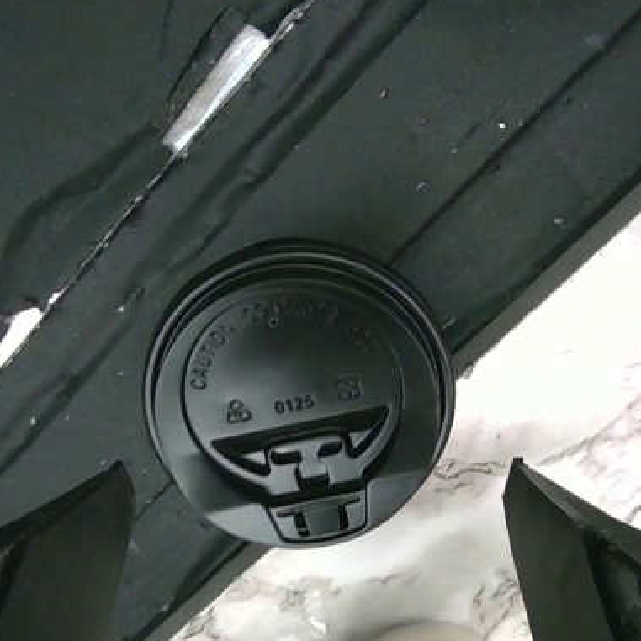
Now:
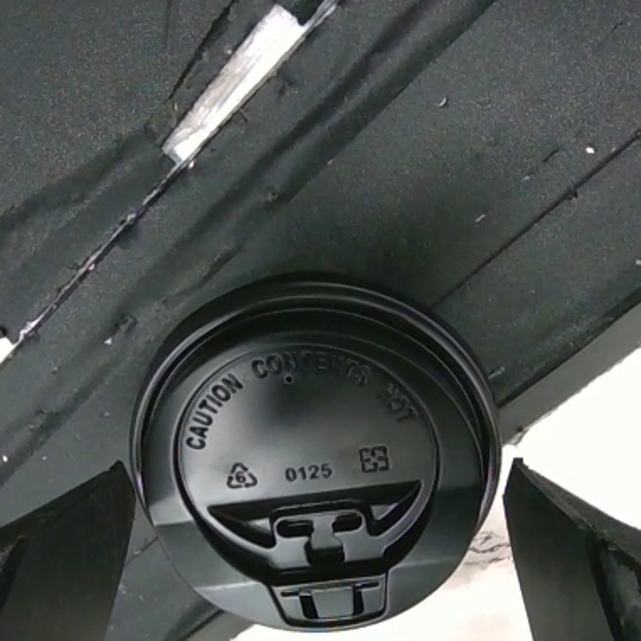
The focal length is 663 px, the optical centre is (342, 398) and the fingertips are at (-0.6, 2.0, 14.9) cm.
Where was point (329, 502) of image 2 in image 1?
[313, 431]
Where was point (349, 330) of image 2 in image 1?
[320, 278]
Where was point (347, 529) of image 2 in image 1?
[330, 453]
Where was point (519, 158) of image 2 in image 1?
[446, 136]
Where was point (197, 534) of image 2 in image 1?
[204, 466]
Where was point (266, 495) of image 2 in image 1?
[260, 427]
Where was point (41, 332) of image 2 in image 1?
[63, 304]
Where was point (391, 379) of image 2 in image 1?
[357, 317]
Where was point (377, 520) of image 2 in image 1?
[355, 446]
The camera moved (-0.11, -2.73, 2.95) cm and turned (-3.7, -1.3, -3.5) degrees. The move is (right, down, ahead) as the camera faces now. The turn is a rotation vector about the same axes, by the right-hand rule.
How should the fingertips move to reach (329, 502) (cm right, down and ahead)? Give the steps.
Match in image 1: (313, 431)
Lens distortion: small
With the camera's turn undone = (313, 431) rotated by (3.7, 1.3, 3.5) degrees = (327, 387)
Shift in y = 387 - 502 = -115 px
Pixels from centre = 387 - 398 = -11 px
Depth = (focal length · move down - pixels from centre · move ahead) / shift = (663 · (-2.73) - (-11) · 2.95) / (-115) = (-1809.99 - (-32.45)) / (-115) = -1777.54 / (-115) = 15.5 cm
Right of the camera = (x - centre x) · depth / focal length = (329 - 342) · 15.5 / 663 = -0.3 cm
Down from the camera = (y - centre y) · depth / focal length = (502 - 398) · 15.5 / 663 = 2.4 cm
From the fingertips = (right, down, depth) - fingertips = (-0.3, 2.4, 15.5) - (-0.6, 2.0, 14.9) = (0.3, 0.4, 0.6) cm
Would the fingertips close on that exact spot? yes
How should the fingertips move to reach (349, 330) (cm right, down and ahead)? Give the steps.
Match in image 1: (320, 278)
Lens distortion: small
With the camera's turn undone = (320, 278) rotated by (3.7, 1.3, 3.5) degrees = (344, 233)
Shift in y = 233 - 330 = -97 px
Pixels from centre = 233 - 398 = -165 px
Depth = (focal length · move down - pixels from centre · move ahead) / shift = (663 · (-2.73) - (-165) · 2.95) / (-97) = (-1809.99 - (-486.75)) / (-97) = -1323.24 / (-97) = 13.6 cm
Right of the camera = (x - centre x) · depth / focal length = (349 - 342) · 13.6 / 663 = 0.1 cm
Down from the camera = (y - centre y) · depth / focal length = (330 - 398) · 13.6 / 663 = -1.4 cm
From the fingertips = (right, down, depth) - fingertips = (0.1, -1.4, 13.6) - (-0.6, 2.0, 14.9) = (0.7, -3.4, -1.3) cm
Would the fingertips close on that exact spot? no
